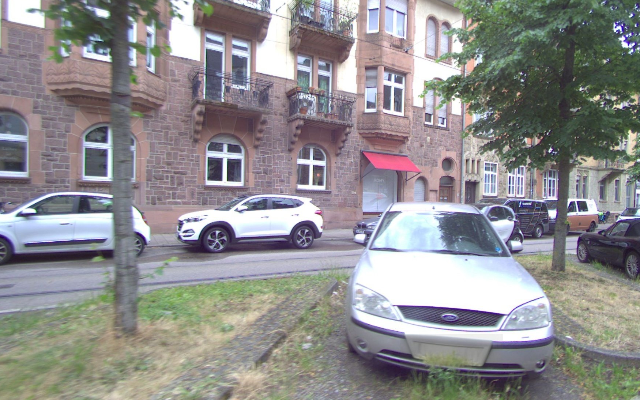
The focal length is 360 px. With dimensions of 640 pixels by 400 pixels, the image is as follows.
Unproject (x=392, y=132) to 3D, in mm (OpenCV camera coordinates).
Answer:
(3594, -3201, 17874)

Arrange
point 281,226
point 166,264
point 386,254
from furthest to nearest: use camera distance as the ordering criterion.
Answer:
point 281,226 > point 166,264 > point 386,254

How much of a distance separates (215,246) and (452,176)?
15740mm

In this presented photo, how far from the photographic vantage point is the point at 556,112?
253 inches

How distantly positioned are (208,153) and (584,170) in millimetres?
29595

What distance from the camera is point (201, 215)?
9822 mm

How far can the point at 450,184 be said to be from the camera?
21.2 meters

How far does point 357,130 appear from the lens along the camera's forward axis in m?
17.6

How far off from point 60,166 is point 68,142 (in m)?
0.77

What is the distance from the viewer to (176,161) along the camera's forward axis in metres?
13.5

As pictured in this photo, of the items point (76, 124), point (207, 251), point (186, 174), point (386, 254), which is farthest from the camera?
point (186, 174)

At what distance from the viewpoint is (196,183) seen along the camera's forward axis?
13.9 meters

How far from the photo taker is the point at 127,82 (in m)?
3.07

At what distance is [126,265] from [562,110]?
29.2 feet

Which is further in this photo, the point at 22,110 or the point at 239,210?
the point at 22,110

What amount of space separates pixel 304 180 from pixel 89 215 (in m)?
10.9

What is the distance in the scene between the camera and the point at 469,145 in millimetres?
21537

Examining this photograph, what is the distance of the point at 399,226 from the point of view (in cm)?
513

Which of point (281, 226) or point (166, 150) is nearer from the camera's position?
point (281, 226)

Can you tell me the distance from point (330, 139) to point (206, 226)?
28.0ft

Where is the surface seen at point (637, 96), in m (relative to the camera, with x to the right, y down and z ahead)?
(4.40, -1.38, 4.91)

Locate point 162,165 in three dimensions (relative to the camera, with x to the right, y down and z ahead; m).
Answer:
(-5.71, -1.21, 13.26)

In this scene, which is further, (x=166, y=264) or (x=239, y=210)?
(x=239, y=210)
